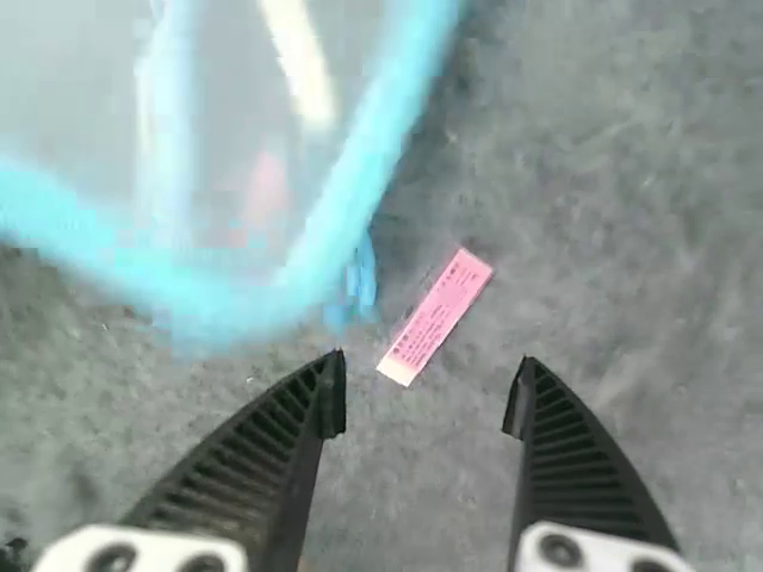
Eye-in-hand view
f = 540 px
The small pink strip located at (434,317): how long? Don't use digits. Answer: Six centimetres
